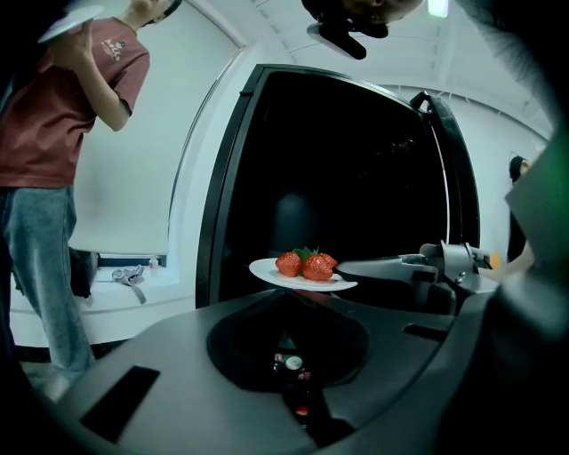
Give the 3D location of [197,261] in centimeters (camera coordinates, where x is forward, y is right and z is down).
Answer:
(14.3, -10.3, 4.3)

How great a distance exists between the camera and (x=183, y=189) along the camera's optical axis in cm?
60.7

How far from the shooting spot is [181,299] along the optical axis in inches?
21.97

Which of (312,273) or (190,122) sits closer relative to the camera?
(312,273)

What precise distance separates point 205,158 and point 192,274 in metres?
0.619

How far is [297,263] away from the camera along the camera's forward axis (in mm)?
159

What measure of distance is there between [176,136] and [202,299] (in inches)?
37.46

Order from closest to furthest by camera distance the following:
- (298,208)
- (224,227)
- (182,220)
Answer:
(224,227), (298,208), (182,220)

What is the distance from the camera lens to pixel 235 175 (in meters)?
0.146

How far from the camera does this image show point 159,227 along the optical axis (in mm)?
587

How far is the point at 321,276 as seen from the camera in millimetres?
141

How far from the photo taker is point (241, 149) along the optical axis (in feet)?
0.483

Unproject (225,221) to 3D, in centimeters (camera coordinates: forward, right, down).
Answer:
(14.4, -6.6, -0.5)

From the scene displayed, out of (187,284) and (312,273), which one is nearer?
(312,273)

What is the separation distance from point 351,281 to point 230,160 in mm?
194

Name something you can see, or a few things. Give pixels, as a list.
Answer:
- plate [266,270]
- red shirt [80,107]

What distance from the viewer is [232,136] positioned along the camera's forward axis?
14.7 centimetres

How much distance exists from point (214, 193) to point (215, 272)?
0.304ft
